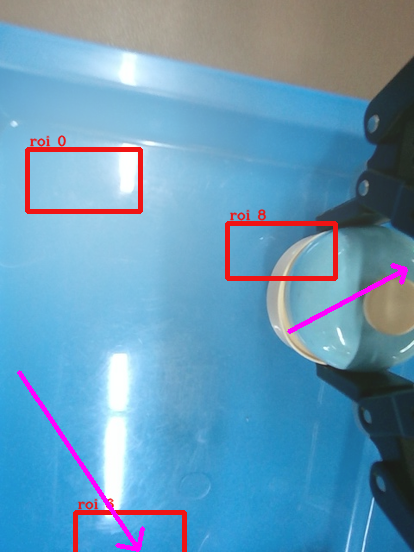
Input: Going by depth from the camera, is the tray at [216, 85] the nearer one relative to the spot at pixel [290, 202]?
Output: yep
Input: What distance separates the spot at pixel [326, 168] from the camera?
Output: 16.2 cm
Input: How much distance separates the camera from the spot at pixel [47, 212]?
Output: 14.9 cm
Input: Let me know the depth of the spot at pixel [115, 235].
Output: 15.4 cm
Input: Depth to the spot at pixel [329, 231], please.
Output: 13.3 cm
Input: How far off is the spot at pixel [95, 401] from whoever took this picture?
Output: 16.5 cm
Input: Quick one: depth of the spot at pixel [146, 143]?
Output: 15.0 cm
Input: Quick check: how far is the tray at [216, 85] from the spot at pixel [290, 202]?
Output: 6.5 cm
